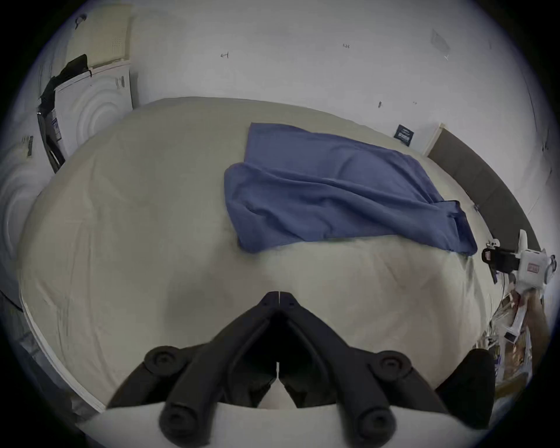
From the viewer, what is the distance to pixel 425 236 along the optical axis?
23.6cm

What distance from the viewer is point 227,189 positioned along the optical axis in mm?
216

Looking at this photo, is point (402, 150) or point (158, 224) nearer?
point (158, 224)

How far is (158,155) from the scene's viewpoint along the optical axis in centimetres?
24.8

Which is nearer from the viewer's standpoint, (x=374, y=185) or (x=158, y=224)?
(x=158, y=224)

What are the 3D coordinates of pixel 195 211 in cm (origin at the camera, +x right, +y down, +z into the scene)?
(-10.2, -1.5, 18.3)

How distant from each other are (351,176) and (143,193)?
369 mm

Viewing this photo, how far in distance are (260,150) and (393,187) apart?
30.6cm

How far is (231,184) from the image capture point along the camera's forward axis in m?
0.224

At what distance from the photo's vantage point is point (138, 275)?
0.125 metres

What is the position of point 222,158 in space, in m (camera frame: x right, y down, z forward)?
(-0.100, -0.114, 0.261)

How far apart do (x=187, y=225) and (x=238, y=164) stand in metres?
0.135

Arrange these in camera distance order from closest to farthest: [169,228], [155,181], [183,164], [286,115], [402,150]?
[169,228]
[155,181]
[183,164]
[286,115]
[402,150]

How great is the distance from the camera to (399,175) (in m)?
0.377

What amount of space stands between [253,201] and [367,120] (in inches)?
43.38

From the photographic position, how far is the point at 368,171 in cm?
33.3

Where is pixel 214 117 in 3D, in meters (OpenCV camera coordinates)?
(-0.201, -0.327, 0.413)

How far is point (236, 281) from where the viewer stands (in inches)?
5.93

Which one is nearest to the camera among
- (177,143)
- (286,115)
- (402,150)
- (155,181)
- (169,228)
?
(169,228)

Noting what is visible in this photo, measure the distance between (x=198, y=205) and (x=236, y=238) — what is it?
0.068 m

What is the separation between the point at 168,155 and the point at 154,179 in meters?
0.076

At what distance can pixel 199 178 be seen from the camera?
0.220 metres
